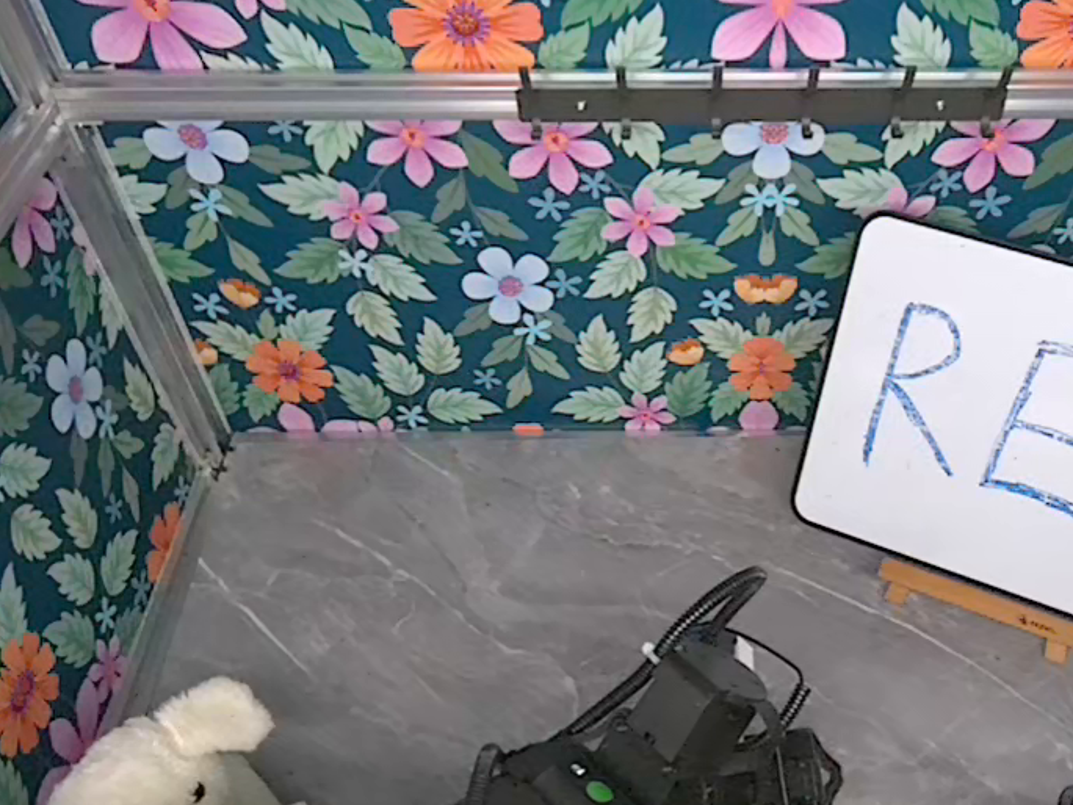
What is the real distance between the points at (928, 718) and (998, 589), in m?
0.133
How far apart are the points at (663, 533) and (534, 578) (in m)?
0.136
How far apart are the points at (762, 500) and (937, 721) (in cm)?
29.9
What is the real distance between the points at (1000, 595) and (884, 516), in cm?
13.4
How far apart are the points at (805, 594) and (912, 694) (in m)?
0.143
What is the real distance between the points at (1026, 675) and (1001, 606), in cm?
6.8
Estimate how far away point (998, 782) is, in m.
0.974
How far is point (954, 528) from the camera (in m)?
1.020
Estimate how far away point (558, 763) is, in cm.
63.0
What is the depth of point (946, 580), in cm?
104.4
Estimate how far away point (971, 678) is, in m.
1.041
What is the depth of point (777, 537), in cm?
114.4
